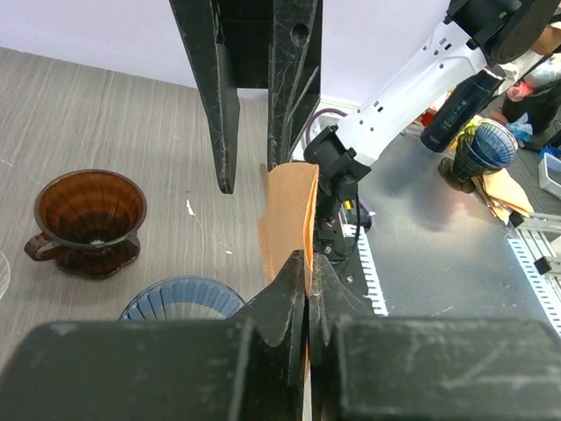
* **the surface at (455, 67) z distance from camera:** 424 millimetres.
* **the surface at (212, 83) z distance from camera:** 188 millimetres.
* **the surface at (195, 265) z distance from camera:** 507 millimetres.
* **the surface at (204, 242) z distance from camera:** 532 millimetres.
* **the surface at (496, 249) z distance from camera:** 706 millimetres.
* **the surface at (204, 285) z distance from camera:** 285 millimetres.
